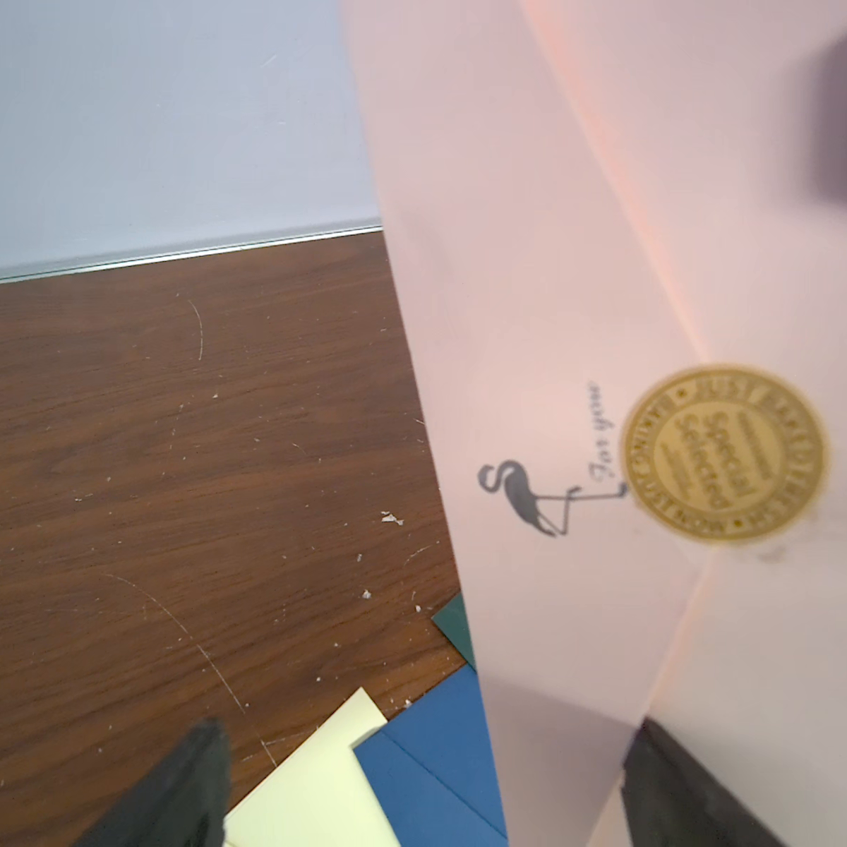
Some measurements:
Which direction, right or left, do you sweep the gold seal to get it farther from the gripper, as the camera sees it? Right
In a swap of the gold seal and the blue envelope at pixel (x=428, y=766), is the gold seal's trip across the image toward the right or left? Left
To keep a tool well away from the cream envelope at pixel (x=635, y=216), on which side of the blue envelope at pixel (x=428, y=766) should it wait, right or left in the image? Left
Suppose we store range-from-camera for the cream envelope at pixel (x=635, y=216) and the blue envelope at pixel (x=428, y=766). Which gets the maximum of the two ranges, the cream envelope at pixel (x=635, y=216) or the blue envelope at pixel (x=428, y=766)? The blue envelope
